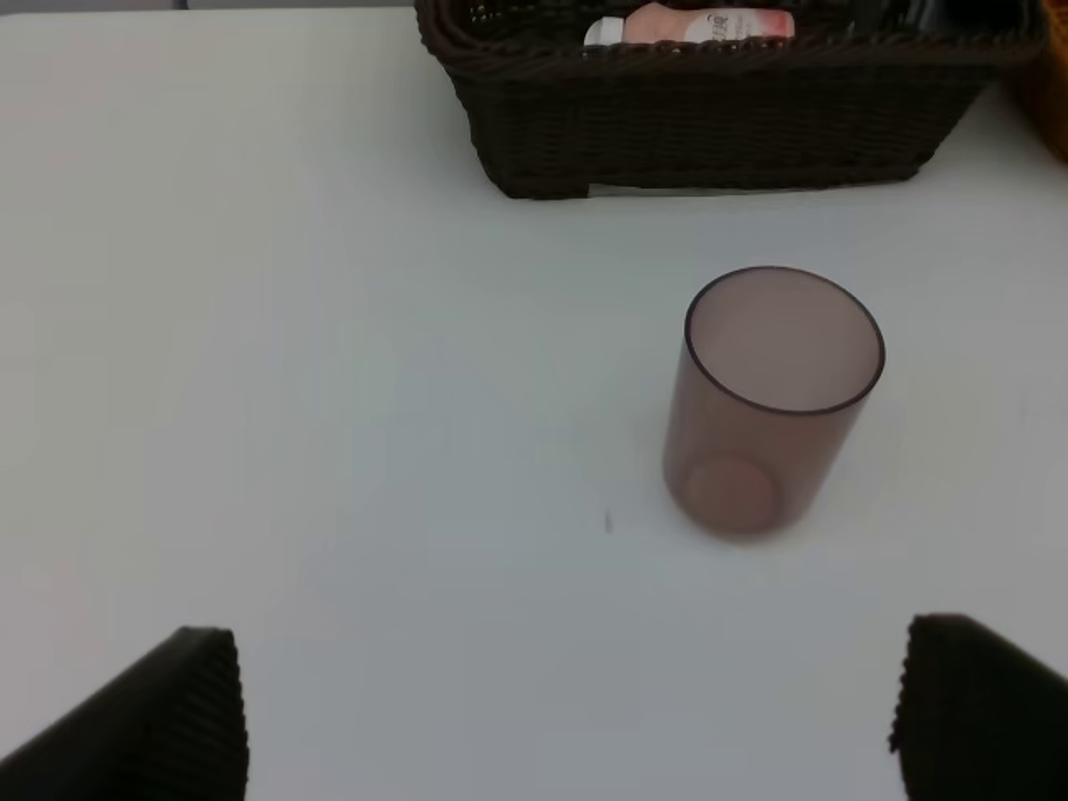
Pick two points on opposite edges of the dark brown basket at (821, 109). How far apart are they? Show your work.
True span ≈ 24.7 cm
Edge pixels: (459, 99), (972, 99)
Apparent span = 972 - 459 = 513 px
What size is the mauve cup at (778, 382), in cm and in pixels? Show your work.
True span ≈ 10.3 cm
Edge pixels: (754, 531), (796, 271)
Apparent span = √((796 - 754)² + (531 - 271)²) = 263 px
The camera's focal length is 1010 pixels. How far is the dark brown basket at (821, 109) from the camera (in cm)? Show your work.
Depth = focal length · true span / apparent span = 1010 · 24.7 / 513 = 48.6 cm
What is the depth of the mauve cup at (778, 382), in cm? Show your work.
Depth = focal length · true span / apparent span = 1010 · 10.3 / 263 = 39.6 cm
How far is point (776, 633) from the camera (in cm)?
38.5
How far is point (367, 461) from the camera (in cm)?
42.6
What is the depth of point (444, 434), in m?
0.44
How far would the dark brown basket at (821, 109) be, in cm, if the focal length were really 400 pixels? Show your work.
Depth = focal length · true span / apparent span = 400 · 24.7 / 513 = 19.3 cm
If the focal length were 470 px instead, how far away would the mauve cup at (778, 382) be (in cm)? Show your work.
Depth = focal length · true span / apparent span = 470 · 10.3 / 263 = 18.4 cm
